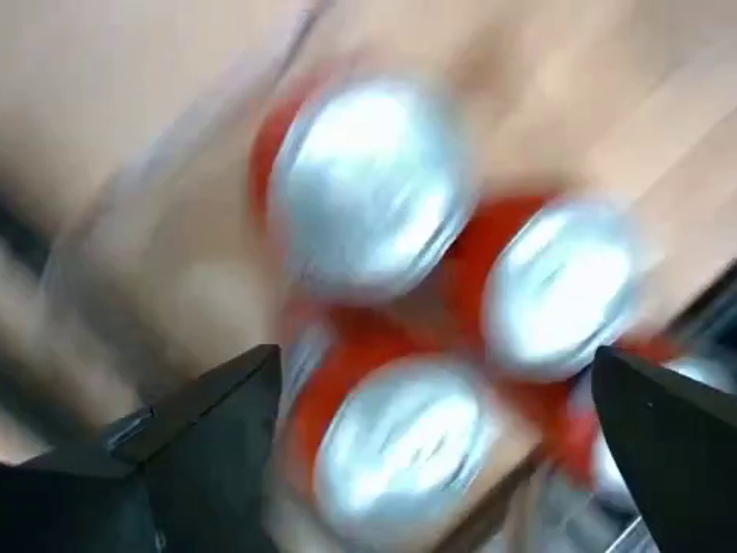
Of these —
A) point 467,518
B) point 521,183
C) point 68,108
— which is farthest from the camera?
point 467,518

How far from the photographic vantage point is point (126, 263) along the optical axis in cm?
23.6

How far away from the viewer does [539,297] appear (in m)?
0.164

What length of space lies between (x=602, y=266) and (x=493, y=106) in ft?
0.433

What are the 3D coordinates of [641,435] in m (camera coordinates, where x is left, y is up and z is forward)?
(-0.047, -0.028, 0.085)

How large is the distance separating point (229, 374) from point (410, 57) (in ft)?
0.681

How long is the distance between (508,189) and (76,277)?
22.5 centimetres

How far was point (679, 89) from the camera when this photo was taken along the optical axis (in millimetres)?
290

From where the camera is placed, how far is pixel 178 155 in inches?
9.06

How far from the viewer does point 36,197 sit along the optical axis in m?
0.219

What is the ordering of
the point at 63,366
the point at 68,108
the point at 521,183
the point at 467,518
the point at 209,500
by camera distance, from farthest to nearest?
the point at 467,518 > the point at 521,183 > the point at 63,366 > the point at 68,108 > the point at 209,500

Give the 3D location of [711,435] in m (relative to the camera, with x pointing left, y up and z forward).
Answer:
(-0.049, -0.023, 0.069)

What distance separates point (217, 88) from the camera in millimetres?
228

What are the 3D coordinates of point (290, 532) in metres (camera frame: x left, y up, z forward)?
(0.046, -0.152, 0.294)

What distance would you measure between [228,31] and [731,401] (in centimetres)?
22.9

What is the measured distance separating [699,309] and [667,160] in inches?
4.28

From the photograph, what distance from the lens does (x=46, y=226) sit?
0.223 m

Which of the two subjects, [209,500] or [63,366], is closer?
[209,500]

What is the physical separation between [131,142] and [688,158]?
0.316m

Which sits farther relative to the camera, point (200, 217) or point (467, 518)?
point (467, 518)

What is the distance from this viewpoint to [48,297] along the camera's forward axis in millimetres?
231

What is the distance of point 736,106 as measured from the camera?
0.999 feet

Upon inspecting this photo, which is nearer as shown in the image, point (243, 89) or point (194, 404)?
point (194, 404)
